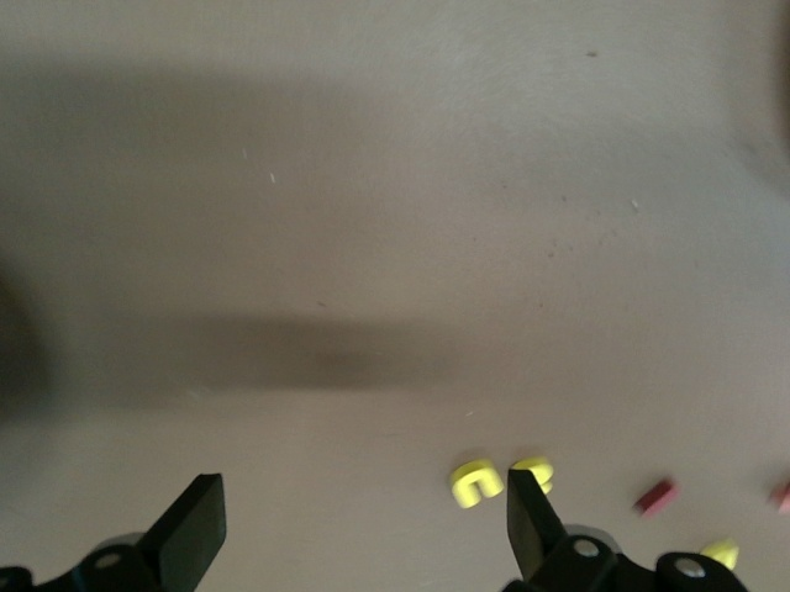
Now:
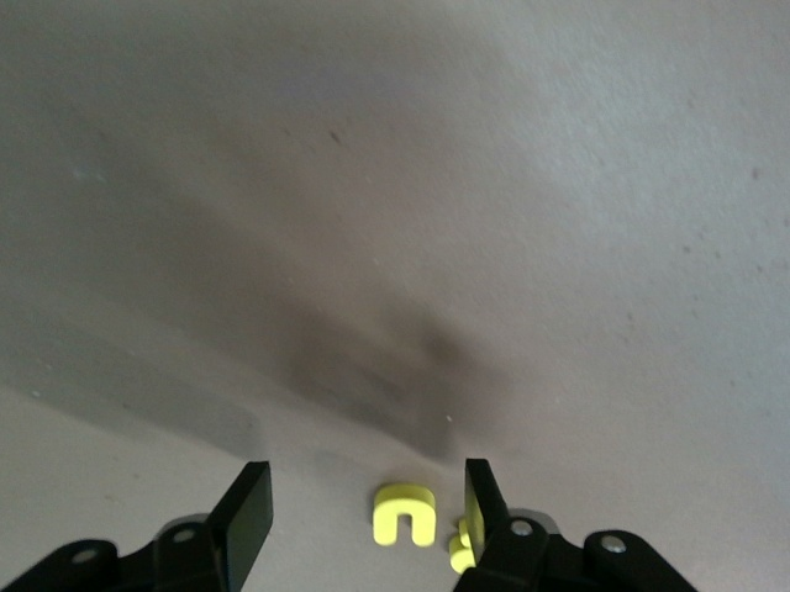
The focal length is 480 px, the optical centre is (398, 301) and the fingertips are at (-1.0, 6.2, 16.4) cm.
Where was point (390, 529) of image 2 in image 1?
[468, 496]
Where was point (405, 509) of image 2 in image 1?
[474, 479]
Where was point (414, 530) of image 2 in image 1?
[484, 489]
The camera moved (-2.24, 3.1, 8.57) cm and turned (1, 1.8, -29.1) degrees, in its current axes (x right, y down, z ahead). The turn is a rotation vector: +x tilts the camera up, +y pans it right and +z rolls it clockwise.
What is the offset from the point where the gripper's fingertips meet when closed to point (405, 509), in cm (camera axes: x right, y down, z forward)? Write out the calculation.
In image 1: (474, 479)
Lens distortion: small
Corrected for the turn = (474, 479) rotated by (-1, -1.8, 29.1) degrees = (361, 499)
Parallax in x = 361 − 405 = -44 px
Pixels from centre = 361 − 398 = -37 px
Depth = (focal length × move right − pixels from centre × move ahead) / parallax = (480 × (-2.24) − (-37) × 8.57) / (-44) = (-1075.2 − (-317.09)) / (-44) = -758.11 / (-44) = 17.2 cm
Right of the camera = (x − centre x) × depth / focal length = (405 − 398) × 17.2 / 480 = 0.3 cm
Down from the camera = (y − centre y) × depth / focal length = (509 − 301) × 17.2 / 480 = 7.5 cm
From the fingertips = (right, down, depth) − fingertips = (0.3, 7.5, 17.2) − (-1.0, 6.2, 16.4) = (1.3, 1.3, 0.8) cm
Between the fingers? maybe
